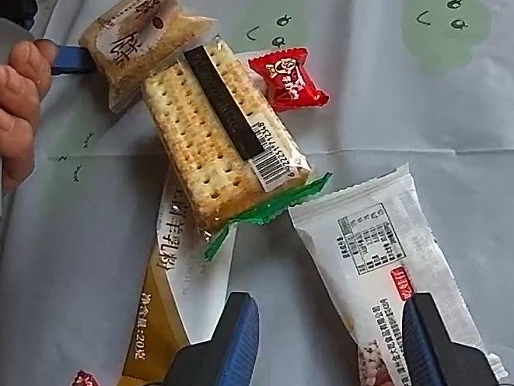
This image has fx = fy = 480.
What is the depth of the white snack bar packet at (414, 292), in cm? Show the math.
Actual size ≈ 4.2 cm
Endpoints: (341, 320), (454, 278)
Size in pixels = √((454 − 341)² + (320 − 278)²) = 121 px
Distance from the camera = focal length × actual size ÷ size in pixels = 480 × 4.2 ÷ 121 = 16.7 cm
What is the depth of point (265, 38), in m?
0.246
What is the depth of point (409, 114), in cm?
20.3
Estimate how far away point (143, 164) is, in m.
0.230
